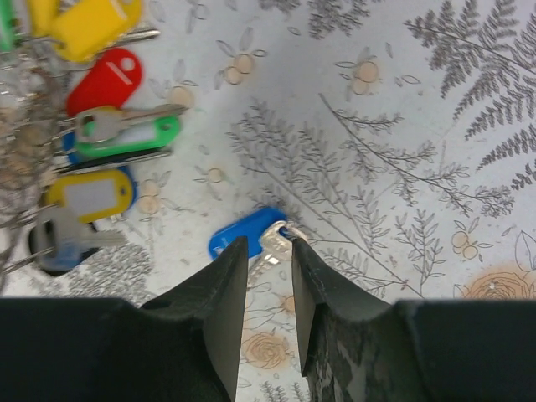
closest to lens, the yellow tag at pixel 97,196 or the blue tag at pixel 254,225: The yellow tag.
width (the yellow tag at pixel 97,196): 2.2 centimetres.
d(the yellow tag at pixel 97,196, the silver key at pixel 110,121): 3.8 centimetres.
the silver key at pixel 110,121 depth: 16.2 centimetres.
